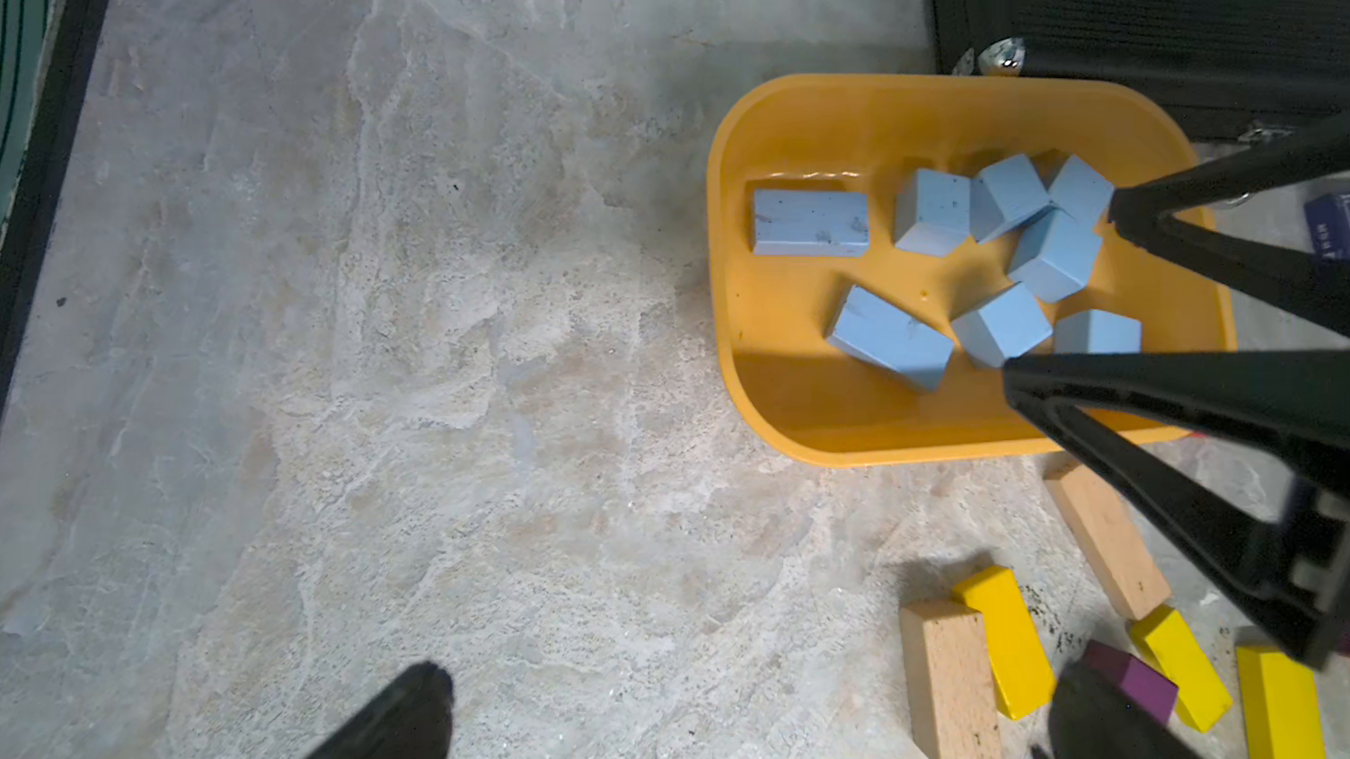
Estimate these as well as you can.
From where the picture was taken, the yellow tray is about twelve inches away.
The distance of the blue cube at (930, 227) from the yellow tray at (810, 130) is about three inches.
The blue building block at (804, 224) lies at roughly twelve inches from the camera.
